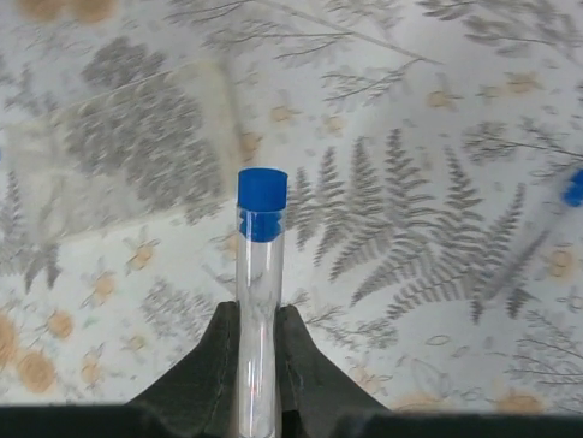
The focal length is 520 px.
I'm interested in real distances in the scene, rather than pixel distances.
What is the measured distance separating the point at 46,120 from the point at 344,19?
0.665 feet

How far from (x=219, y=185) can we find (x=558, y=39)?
19.9 centimetres

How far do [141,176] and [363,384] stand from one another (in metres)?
0.19

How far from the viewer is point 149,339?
0.33 meters

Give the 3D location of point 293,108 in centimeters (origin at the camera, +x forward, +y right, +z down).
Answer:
(30.7, 0.1, -6.4)

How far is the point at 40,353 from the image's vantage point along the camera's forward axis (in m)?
0.34

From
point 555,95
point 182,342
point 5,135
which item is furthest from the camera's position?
point 5,135

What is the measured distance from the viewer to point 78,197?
0.34 metres

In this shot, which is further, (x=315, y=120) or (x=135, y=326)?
(x=135, y=326)

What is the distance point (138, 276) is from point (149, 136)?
0.291ft

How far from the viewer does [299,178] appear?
1.004 feet

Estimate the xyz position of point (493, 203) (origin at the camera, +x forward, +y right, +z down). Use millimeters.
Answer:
(285, 108, -8)

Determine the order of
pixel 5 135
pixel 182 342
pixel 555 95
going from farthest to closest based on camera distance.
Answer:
pixel 5 135
pixel 182 342
pixel 555 95

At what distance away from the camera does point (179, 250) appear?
321mm

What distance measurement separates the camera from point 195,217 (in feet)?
1.05

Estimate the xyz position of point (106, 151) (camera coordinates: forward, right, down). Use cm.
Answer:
(33.1, -12.0, -4.4)

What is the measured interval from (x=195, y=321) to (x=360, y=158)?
14.0cm

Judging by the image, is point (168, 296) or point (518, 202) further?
point (168, 296)

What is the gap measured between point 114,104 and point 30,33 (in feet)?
0.27

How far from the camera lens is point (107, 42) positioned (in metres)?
0.33

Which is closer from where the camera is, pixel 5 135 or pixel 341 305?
pixel 341 305

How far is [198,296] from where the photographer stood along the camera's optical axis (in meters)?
0.32

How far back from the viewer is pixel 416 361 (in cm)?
29.2
